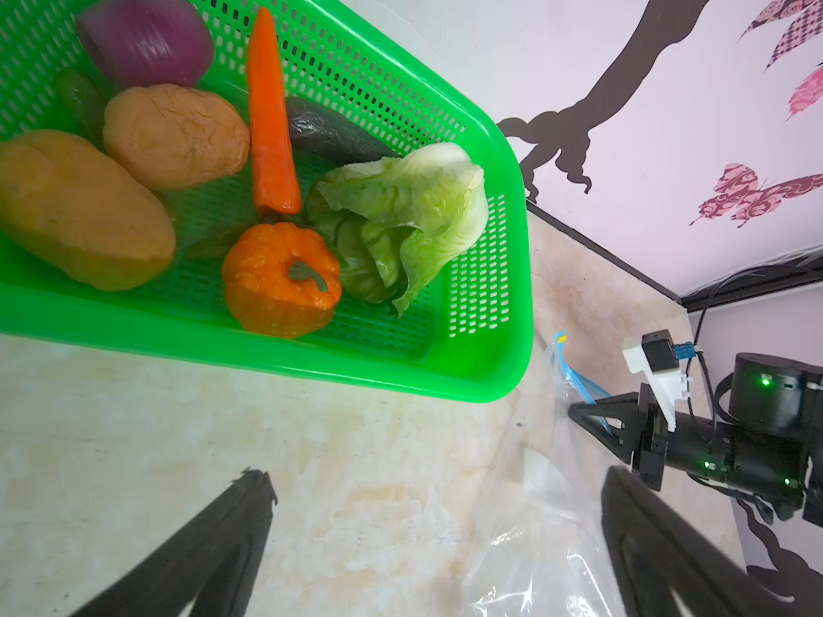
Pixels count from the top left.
Operator: how much do i slide the jaws over and up or down so they're lined up on the potato near [62, 200]
I need it in cm. Leave out the unit. Use signs: + is right and up.
Robot: -18.0, +5.0
Operator: how much do i slide the jaws over and up or down so they're lined up on the cabbage near [405, 209]
I need it in cm. Leave out the unit. Positive means right and up.
Robot: -1.6, +3.0
Operator: Along the gripper's pointing direction, how far is the fingertip plane from the basket near [456, 348]? I need it in cm. Leave out the unit.
Robot: 21.0
Operator: What's the camera depth reading for the cabbage near [405, 209]? I need it in cm. Leave out the unit.
Robot: 23.5
